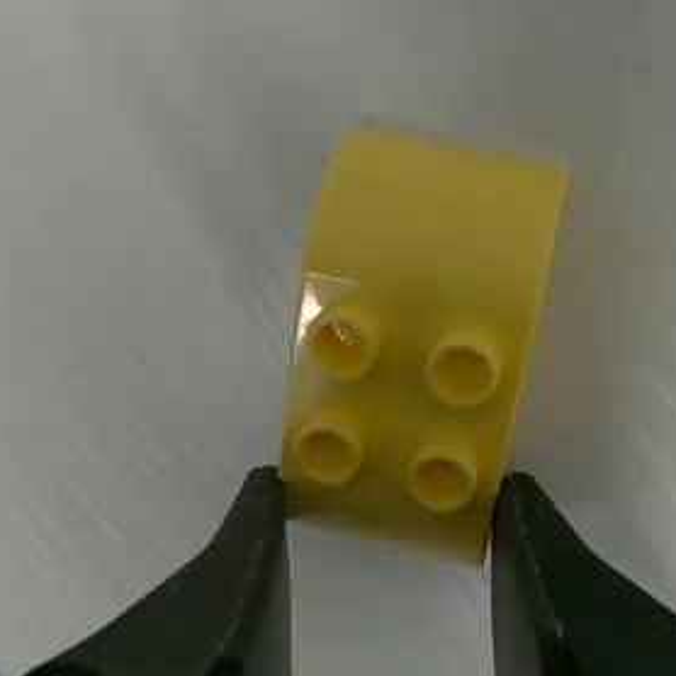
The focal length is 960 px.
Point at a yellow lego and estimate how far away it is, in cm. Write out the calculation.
Pixel: (434, 234)
Opposite edges: (369, 530), (451, 147)
Size in the image = √((451 − 369)² + (530 − 147)²) = 392 px
True size ≈ 5.4 cm
Depth = focal length × true size / size in the image = 960 × 5.4 / 392 = 13.2 cm
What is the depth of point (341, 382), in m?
0.127
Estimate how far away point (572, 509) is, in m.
0.149
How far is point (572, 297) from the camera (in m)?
0.137
